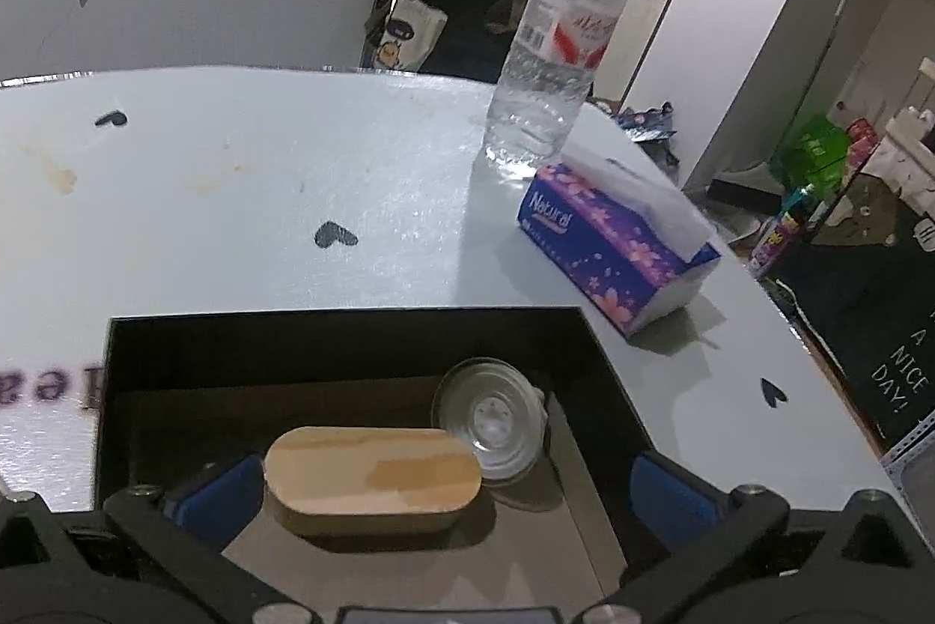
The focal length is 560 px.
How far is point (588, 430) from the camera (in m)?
0.233
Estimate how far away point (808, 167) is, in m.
1.409
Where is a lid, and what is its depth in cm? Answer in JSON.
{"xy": [487, 406], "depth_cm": 24.1}
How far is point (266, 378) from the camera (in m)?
0.219
